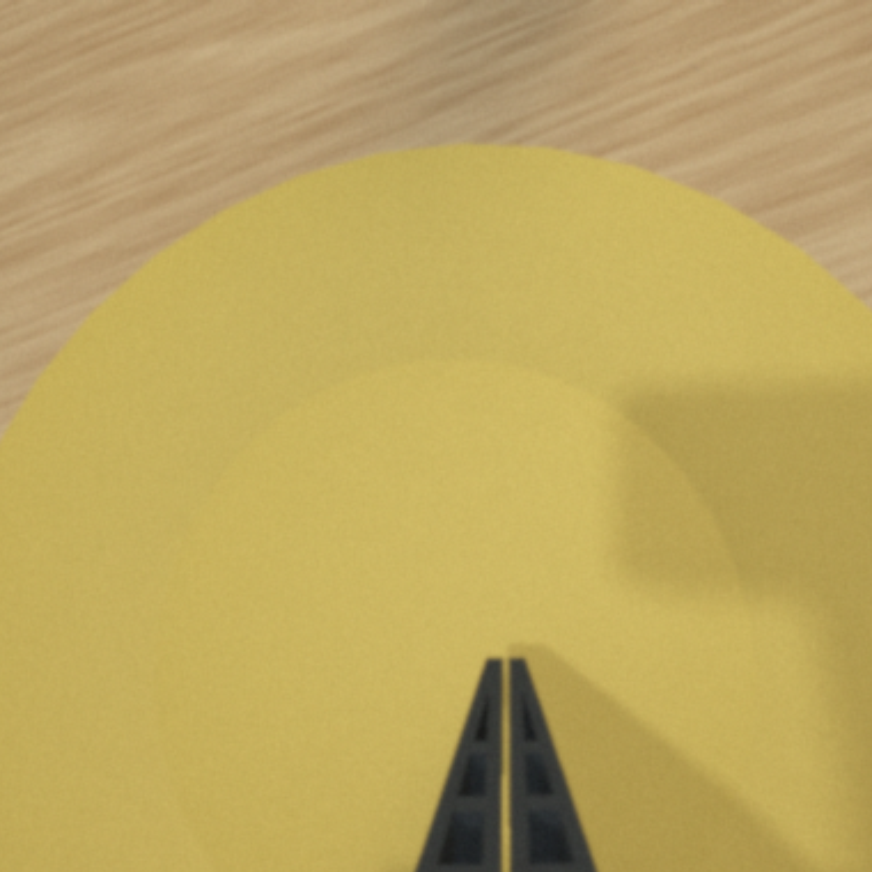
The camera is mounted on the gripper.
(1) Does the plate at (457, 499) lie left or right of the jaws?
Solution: left
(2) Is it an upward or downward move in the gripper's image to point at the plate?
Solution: up
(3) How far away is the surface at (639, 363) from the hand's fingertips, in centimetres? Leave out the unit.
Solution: 8.1
